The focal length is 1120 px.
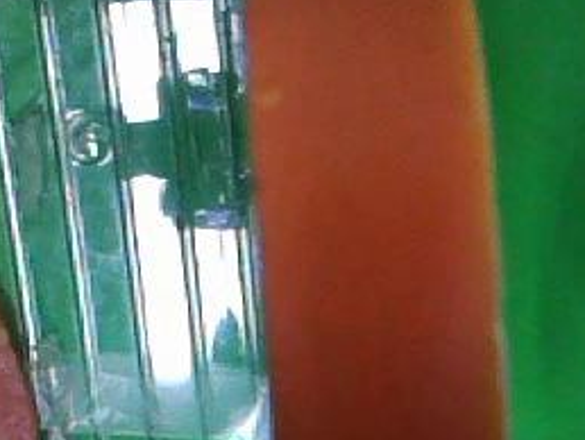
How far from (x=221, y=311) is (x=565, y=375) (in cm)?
7.2

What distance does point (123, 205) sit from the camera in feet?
0.725

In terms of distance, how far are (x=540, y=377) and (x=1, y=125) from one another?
0.118 m

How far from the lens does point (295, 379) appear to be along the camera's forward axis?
0.084 m

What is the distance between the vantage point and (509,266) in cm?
22.2

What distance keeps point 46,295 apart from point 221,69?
0.057m

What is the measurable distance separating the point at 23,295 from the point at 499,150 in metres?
0.098

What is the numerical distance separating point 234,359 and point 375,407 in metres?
0.145

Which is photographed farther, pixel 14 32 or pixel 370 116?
pixel 14 32

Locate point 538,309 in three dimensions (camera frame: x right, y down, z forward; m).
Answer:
(0.050, 0.018, 0.224)

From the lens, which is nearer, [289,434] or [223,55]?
[289,434]

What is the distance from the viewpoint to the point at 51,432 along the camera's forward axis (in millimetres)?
231

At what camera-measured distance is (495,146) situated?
216 millimetres

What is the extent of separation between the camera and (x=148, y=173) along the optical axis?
22.0 centimetres

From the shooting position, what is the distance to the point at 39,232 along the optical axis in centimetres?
22.3

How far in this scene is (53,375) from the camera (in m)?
0.229

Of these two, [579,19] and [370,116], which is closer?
[370,116]

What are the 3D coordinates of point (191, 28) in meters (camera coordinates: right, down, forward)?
(-0.019, -0.036, 0.213)

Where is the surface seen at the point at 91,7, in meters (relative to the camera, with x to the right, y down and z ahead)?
(-0.037, -0.039, 0.213)

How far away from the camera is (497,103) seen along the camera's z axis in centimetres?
21.4
